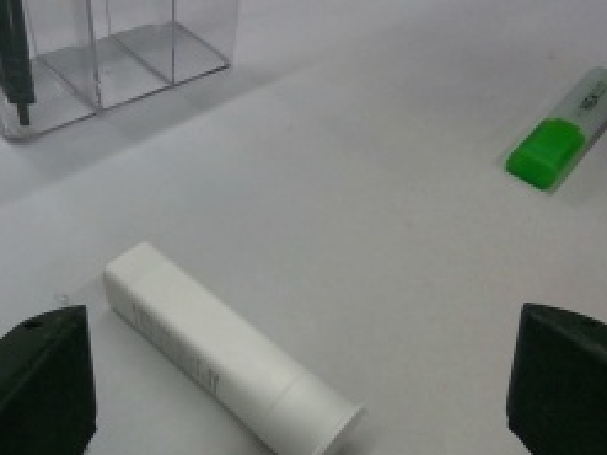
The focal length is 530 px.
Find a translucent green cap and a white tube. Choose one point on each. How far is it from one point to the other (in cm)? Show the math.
Translucent green cap: at (541, 158), depth ≈ 24.6 cm
White tube: at (293, 411), depth ≈ 14.2 cm
Offset in the image plane ≈ 15.4 cm
Depth offset = 24.6 − 14.2 = 10.4 cm
Total distance = √(offset in the image plane² + depth offset²) = √(15.4² + 10.4²) = 18.6 cm
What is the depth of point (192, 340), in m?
0.15
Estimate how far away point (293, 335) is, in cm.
18.2
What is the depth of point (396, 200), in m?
0.23
